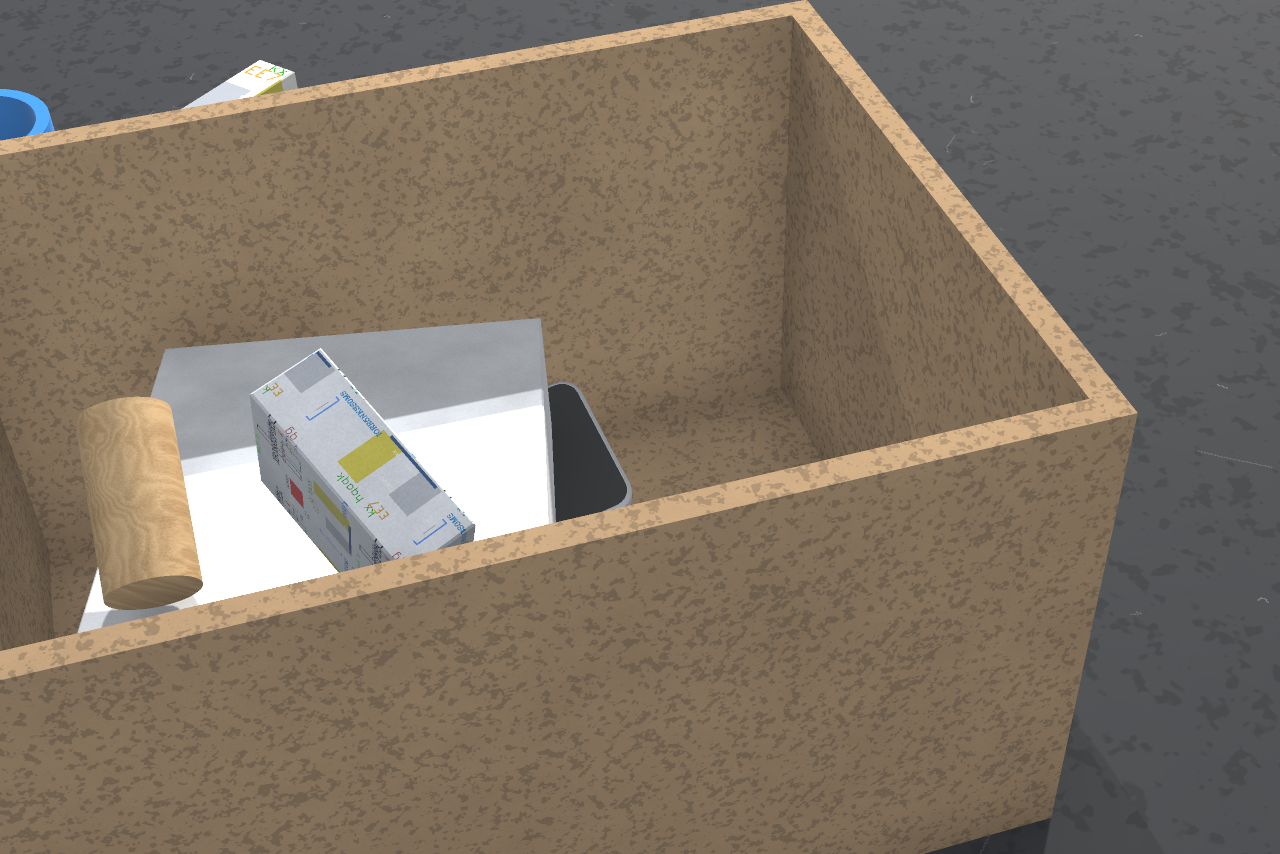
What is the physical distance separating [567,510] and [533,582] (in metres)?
0.247

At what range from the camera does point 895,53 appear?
1176 millimetres

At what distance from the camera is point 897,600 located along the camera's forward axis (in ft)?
1.925

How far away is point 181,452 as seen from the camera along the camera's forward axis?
69.1cm

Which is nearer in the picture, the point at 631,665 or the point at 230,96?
the point at 631,665

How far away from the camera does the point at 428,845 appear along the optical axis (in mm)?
597

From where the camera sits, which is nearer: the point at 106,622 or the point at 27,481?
the point at 106,622

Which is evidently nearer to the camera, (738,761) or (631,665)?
(631,665)

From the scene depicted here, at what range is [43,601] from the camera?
78.6cm

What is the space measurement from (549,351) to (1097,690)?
0.304m

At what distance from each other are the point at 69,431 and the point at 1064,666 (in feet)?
1.500

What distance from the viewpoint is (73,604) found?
80.9cm

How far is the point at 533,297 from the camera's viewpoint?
32.50 inches

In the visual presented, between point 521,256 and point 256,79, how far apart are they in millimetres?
313

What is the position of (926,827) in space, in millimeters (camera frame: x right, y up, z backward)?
(114, -159, -684)

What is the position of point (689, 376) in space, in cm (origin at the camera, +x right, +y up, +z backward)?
(2.5, 2.6, -88.7)

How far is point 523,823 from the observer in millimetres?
605
